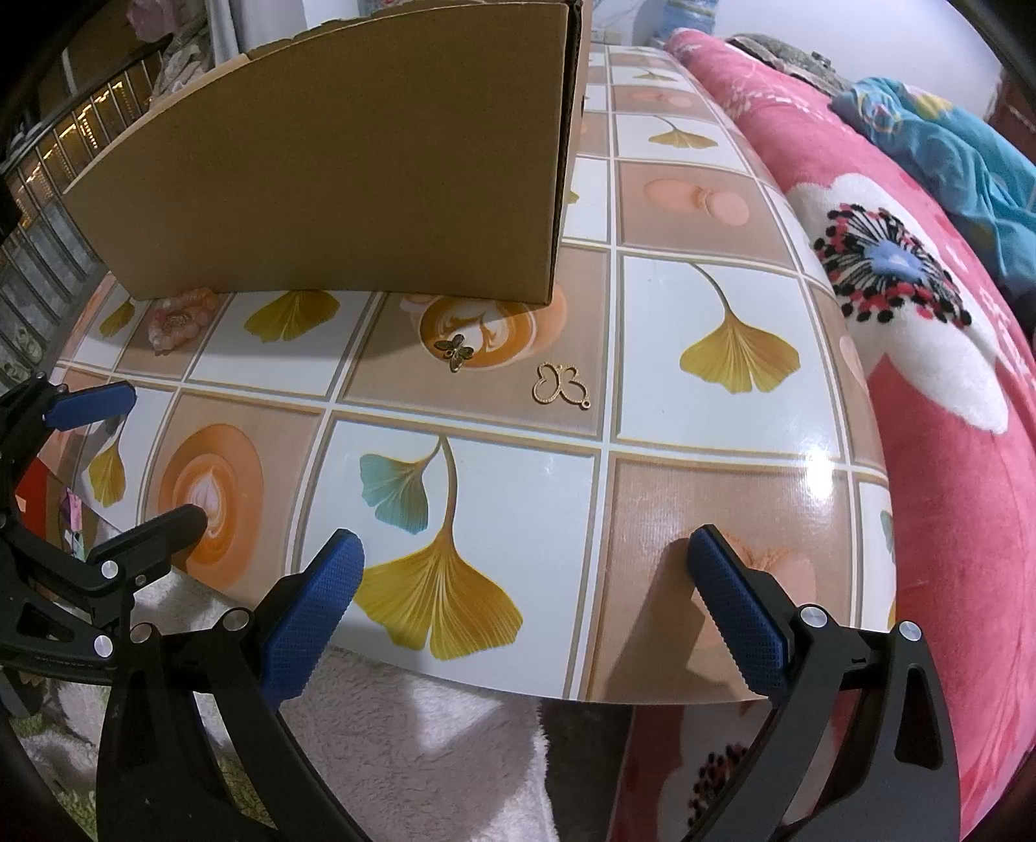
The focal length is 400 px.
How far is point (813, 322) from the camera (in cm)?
13.9
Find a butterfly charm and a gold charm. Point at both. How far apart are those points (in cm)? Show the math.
Butterfly charm: pixel (454, 349), depth ≈ 14.0 cm
Gold charm: pixel (555, 370), depth ≈ 13.7 cm
Gap in the image plane ≈ 3.7 cm
Depth gap = 14.0 - 13.7 = 0.3 cm
Distance = sqrt(gap in the image plane^2 + depth gap^2) = sqrt(3.7^2 + 0.3^2) = 3.7 cm
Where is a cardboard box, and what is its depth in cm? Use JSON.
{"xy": [401, 150], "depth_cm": 9.0}
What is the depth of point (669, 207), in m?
0.177
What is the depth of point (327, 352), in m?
0.141
